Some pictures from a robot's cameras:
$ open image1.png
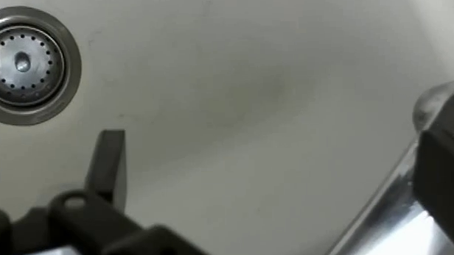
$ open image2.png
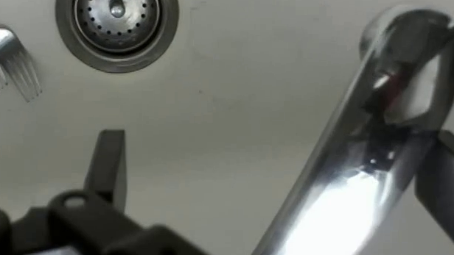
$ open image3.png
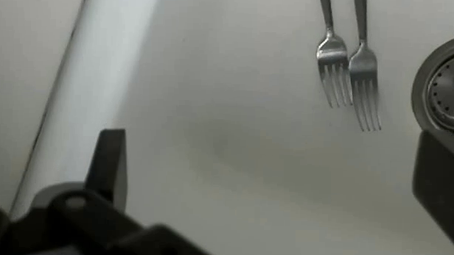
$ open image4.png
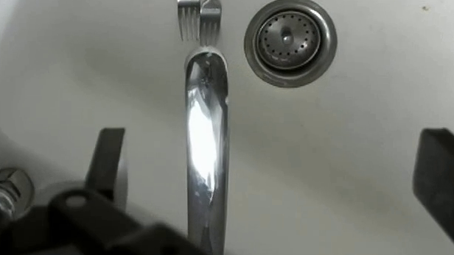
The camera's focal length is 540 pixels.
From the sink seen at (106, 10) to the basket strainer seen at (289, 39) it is 9.1 inches.
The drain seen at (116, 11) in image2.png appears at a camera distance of 19.2 inches.
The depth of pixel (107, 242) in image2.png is 3.9 inches.
